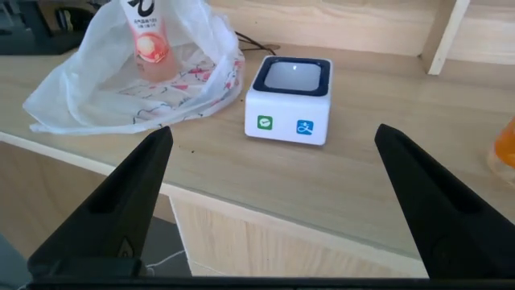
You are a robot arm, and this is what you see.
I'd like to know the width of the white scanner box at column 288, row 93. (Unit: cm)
9.4 cm.
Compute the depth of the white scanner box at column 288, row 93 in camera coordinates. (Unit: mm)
301 mm.
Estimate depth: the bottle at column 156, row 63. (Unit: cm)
46.3 cm.
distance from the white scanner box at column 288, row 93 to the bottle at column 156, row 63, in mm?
281 mm.
